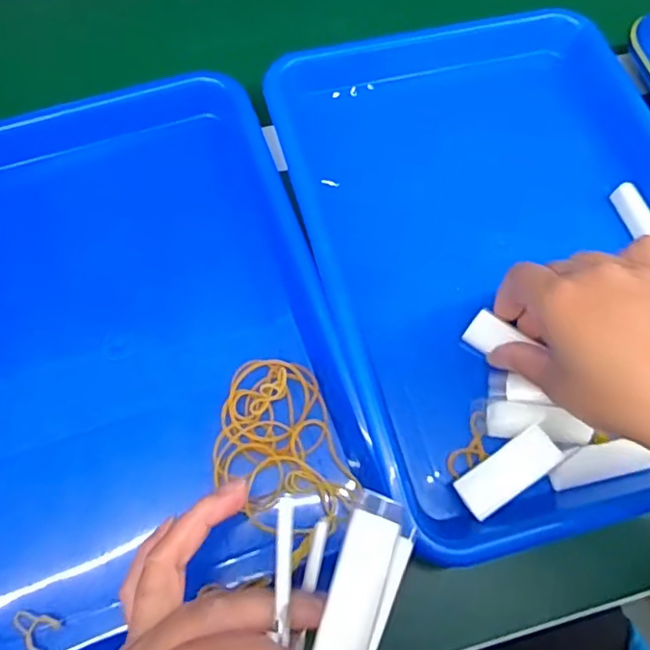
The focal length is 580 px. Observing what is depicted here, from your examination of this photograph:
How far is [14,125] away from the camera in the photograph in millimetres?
369

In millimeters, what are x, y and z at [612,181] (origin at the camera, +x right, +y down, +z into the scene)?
(194, -99, 402)

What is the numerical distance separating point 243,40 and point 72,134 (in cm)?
37.6

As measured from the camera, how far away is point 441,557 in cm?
29.8

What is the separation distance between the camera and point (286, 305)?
357mm

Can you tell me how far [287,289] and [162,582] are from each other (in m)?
0.182

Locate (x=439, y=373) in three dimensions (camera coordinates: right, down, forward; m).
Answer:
(0.067, 0.028, 0.351)

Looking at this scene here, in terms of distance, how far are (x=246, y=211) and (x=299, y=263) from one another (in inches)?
2.07

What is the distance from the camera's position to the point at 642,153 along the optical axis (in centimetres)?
39.9

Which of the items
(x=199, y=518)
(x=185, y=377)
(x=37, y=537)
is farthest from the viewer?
(x=185, y=377)

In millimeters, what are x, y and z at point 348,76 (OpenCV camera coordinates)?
(17, -181, 410)

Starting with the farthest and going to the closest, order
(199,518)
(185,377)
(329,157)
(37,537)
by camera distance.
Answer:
1. (329,157)
2. (185,377)
3. (37,537)
4. (199,518)

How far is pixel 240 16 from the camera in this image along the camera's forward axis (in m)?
0.658

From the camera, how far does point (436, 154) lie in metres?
0.425

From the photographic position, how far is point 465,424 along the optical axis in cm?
33.7

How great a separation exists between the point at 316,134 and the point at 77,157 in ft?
0.553

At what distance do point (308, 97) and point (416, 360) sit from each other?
0.649 feet

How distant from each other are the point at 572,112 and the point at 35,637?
46.2 cm

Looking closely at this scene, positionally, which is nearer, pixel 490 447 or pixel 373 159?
pixel 490 447

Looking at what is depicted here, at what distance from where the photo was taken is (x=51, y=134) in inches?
14.86

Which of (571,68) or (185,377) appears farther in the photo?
(571,68)

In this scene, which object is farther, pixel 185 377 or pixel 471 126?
pixel 471 126

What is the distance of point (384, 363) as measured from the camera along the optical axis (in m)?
0.351
